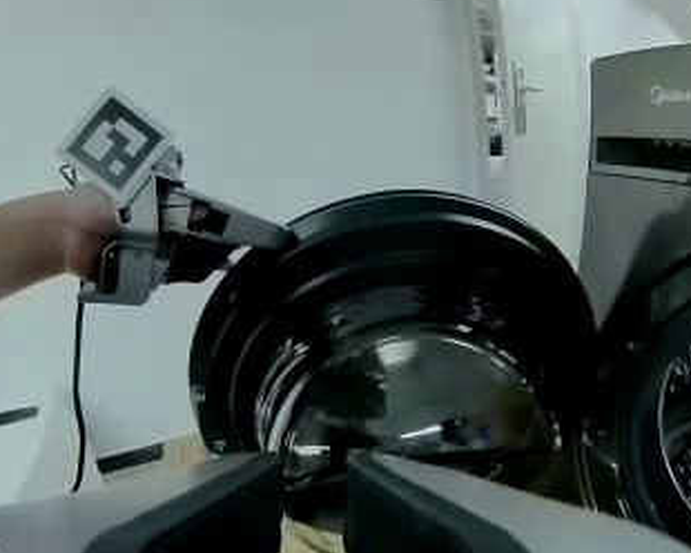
- Camera-to-point at column 168, row 304 range? (Unit: cm)
- Depth: 107.0 cm.
- what depth is the point at column 148, row 384 at
(Unit: cm)
- Its depth is about 109.8 cm.
- Where along the depth axis is the point at column 351, row 163, counting from the camera? (Unit: cm)
- Maybe 128.4 cm.
- Which one is more in the foreground, the point at column 139, row 163 or the point at column 402, row 163?
- The nearer one is the point at column 139, row 163.
